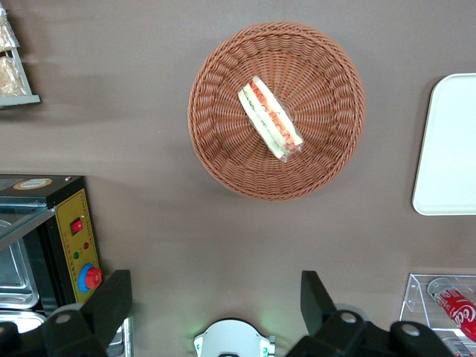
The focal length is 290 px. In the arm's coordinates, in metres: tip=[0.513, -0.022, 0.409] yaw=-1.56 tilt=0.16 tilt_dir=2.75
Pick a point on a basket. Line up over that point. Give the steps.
Basket: at (223, 149)
Spot straight below the gripper: (245, 144)
Offset right in the picture ≈ -0.042 m
Offset up in the picture ≈ -0.010 m
Picture right, in the arm's axes = (cos(yaw), sin(yaw)) = (cos(-1.56), sin(-1.56)) = (0.011, -1.000)
Picture up, in the arm's axes = (-sin(yaw), cos(yaw)) = (1.000, 0.011)
Move = offset right · picture right + offset up · picture up = -0.042 · (0.011, -1.000) + (-0.010) · (1.000, 0.011) = (-0.010, 0.042) m
Goal = tip + move = (0.513, -0.022) + (-0.010, 0.042) = (0.503, 0.020) m
Length of the move = √((-0.010)² + 0.042²) = 0.043 m
Lined up before the move (within 0.02 m)? 0.043 ≥ 0.02, so no
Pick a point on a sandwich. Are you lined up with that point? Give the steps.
Sandwich: at (270, 119)
Spot straight below the gripper: (245, 144)
Offset right in the picture ≈ 0.042 m
Offset up in the picture ≈ 0.055 m
Picture right, in the arm's axes = (cos(yaw), sin(yaw)) = (cos(-1.56), sin(-1.56)) = (0.011, -1.000)
Picture up, in the arm's axes = (-sin(yaw), cos(yaw)) = (1.000, 0.011)
Move = offset right · picture right + offset up · picture up = 0.042 · (0.011, -1.000) + 0.055 · (1.000, 0.011) = (0.055, -0.041) m
Goal = tip + move = (0.513, -0.022) + (0.055, -0.041) = (0.568, -0.063) m
Length of the move = √(0.055² + (-0.041)²) = 0.069 m
Lined up (within 0.02 m)? 0.069 ≥ 0.02, so no
